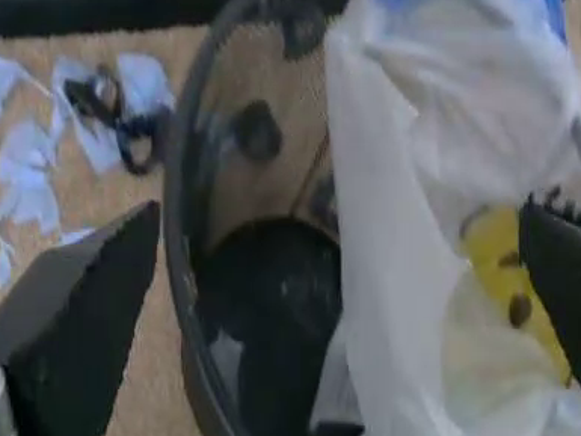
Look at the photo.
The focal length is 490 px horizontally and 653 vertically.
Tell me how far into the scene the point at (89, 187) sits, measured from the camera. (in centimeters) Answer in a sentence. The camera sees the point at (89, 187) at a depth of 47.7 centimeters.
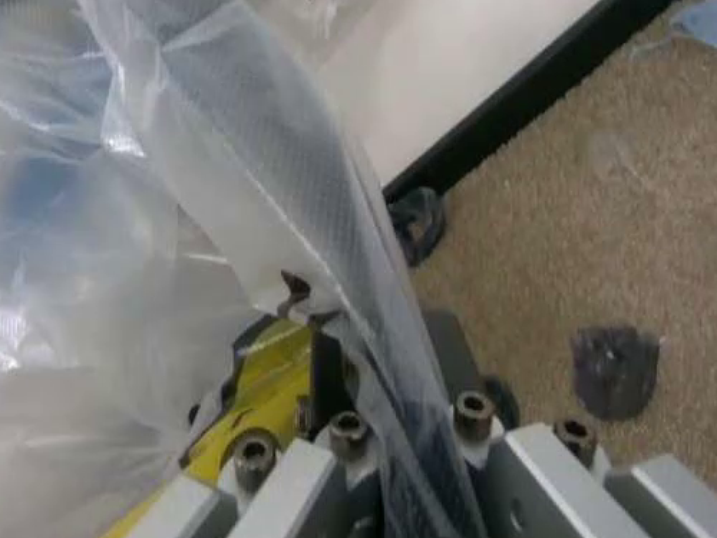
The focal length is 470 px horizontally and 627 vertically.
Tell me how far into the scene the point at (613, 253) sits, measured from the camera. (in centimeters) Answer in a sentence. The camera sees the point at (613, 253) at a depth of 42.2 centimeters.
